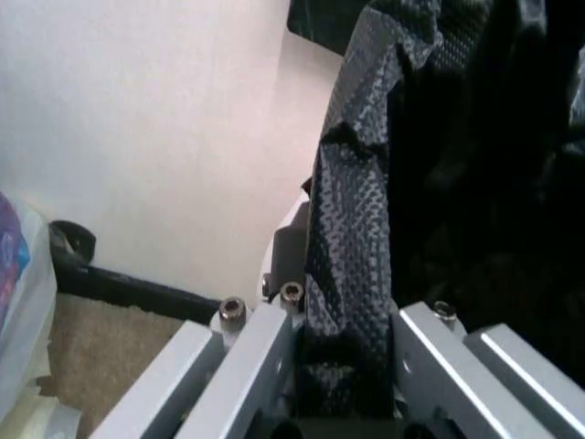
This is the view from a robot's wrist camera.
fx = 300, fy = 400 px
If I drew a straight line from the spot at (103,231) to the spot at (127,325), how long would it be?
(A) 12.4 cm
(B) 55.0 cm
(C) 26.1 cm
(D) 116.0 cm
A
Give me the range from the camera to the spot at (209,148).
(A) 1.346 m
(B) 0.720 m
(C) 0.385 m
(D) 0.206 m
C
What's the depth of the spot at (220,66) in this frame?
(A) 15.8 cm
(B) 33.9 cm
B
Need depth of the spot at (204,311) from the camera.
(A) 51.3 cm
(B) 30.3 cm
A
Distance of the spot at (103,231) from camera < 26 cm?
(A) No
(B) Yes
A
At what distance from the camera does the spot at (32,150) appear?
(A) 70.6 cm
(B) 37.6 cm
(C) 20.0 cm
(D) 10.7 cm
B
